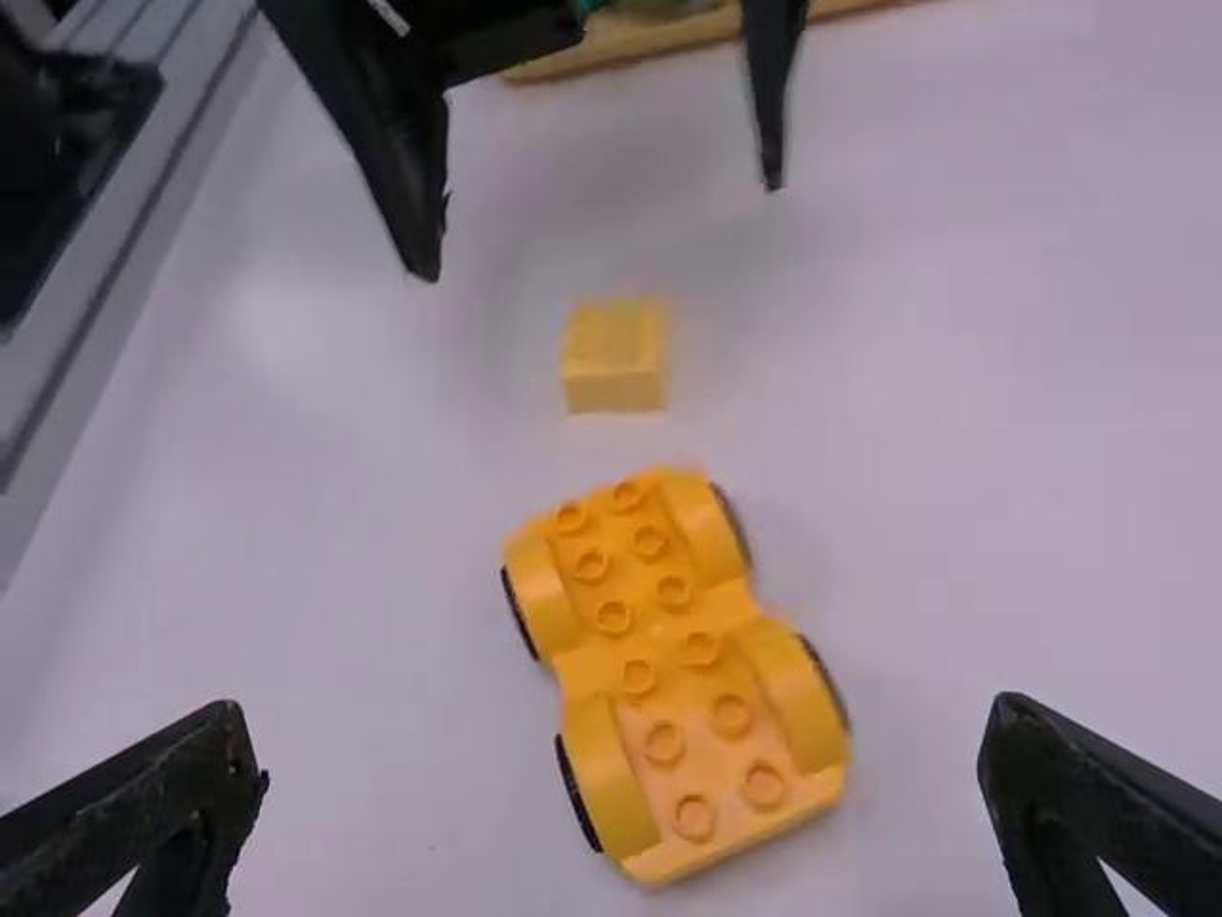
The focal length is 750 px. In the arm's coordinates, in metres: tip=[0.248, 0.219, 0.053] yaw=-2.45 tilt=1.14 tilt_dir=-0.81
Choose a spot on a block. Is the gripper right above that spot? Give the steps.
Block: pixel (617, 342)
Going straight down, the gripper lands at: (673, 862)
Gap right in the picture ≈ -0.010 m
Gap up in the picture ≈ 0.155 m
Picture right, in the arm's axes = (cos(yaw), sin(yaw)) = (cos(-2.45), sin(-2.45)) = (-0.770, -0.638)
Picture up, in the arm's axes = (-sin(yaw), cos(yaw)) = (0.638, -0.770)
Move = gap right · picture right + gap up · picture up = -0.010 · (-0.770, -0.638) + 0.155 · (0.638, -0.770) = (0.107, -0.113) m
New position = tip + move = (0.248, 0.219) + (0.107, -0.113) = (0.355, 0.106) m
Distance to move = √(0.107² + (-0.113)²) = 0.156 m
Lined up (within 0.02 m)? 0.156 ≥ 0.02, so no
